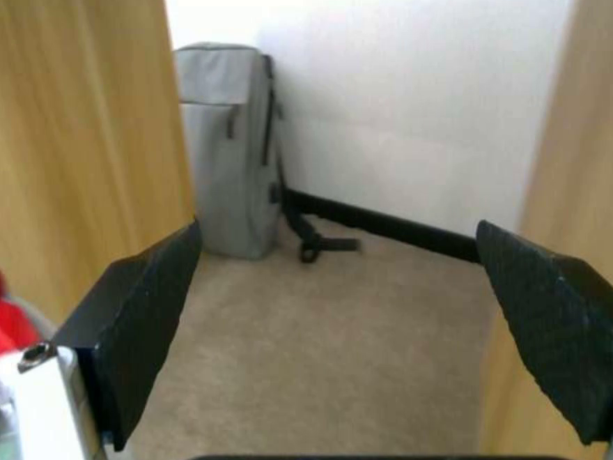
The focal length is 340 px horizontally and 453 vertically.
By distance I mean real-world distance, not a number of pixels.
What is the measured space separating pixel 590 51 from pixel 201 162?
0.762 m

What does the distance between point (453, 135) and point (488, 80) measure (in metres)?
0.111

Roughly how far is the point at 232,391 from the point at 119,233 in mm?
320

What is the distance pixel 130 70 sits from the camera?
0.641 m

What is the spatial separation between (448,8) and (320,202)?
484mm

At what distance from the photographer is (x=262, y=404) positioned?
585 millimetres

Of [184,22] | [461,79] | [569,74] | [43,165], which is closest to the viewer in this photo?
[569,74]

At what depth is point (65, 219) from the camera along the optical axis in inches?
22.36

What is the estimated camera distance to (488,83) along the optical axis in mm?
715

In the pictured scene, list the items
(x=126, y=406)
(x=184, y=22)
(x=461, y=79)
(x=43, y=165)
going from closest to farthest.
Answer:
1. (x=126, y=406)
2. (x=43, y=165)
3. (x=461, y=79)
4. (x=184, y=22)

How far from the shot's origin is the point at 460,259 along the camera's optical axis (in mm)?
873

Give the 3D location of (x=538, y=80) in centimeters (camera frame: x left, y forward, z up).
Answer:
(-47.0, 67.3, 22.7)

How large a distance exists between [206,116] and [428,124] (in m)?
0.541

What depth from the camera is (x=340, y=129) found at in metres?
0.901

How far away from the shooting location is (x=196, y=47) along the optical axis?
87.1 centimetres

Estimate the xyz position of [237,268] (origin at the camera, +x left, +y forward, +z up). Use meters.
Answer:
(0.175, 0.851, -0.073)

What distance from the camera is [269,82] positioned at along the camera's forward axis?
33.57 inches

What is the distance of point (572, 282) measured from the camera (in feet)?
0.273

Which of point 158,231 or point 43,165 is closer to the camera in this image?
point 43,165

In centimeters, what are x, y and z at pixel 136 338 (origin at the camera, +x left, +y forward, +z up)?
(4.3, 8.6, -2.1)

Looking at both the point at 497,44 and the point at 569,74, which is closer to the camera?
the point at 569,74

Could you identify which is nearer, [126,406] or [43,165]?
[126,406]

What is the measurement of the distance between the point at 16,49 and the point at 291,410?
577mm
